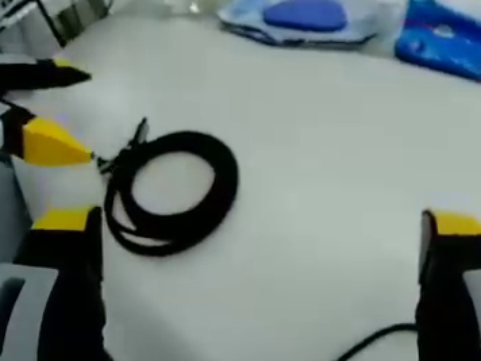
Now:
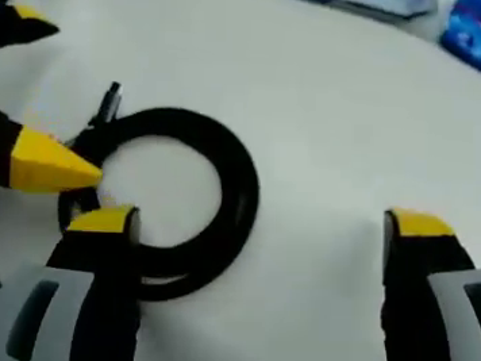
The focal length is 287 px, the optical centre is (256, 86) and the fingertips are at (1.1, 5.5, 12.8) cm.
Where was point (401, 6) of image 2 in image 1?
[357, 34]
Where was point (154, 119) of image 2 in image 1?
[174, 140]
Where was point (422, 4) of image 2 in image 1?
[373, 28]
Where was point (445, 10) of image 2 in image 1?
[398, 27]
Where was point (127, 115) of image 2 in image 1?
[154, 139]
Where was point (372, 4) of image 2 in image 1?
[332, 38]
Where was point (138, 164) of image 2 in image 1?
[161, 171]
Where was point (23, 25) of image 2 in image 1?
[60, 72]
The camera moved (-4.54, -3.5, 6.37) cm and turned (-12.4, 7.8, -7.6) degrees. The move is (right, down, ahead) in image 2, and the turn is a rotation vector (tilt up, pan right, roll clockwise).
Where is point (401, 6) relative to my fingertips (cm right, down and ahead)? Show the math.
In image 1: (357, 34)
Lens distortion: too large to triangulate
Depth ≈ 21.2 cm
Right of the camera ≈ 12.2 cm
Down from the camera ≈ -6.8 cm
From the fingertips = (right, down, depth) - fingertips = (12.2, -6.8, 21.2) - (1.1, 5.5, 12.8) = (11.1, -12.3, 8.4) cm
Would the fingertips close on that exact spot? no
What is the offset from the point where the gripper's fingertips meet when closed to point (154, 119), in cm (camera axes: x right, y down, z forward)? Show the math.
In image 1: (174, 140)
Lens distortion: small
Corrected for the turn = (174, 140) rotated by (12.4, -7.8, 7.6) degrees = (129, 64)
Parallax in y = 64 - 119 = -55 px
Pixels from centre = 64 - 86 = -22 px
Depth = (focal length · move down - pixels from centre · move ahead) / parallax = (287 · (-3.5) - (-22) · 6.37) / (-55) = (-1004.5 - (-140.14)) / (-55) = -864.36 / (-55) = 15.7 cm
Right of the camera ≈ -5.8 cm
Down from the camera ≈ 1.9 cm
From the fingertips = (right, down, depth) - fingertips = (-5.8, 1.9, 15.7) - (1.1, 5.5, 12.8) = (-6.9, -3.6, 2.9) cm
Would the fingertips close on that exact spot? no
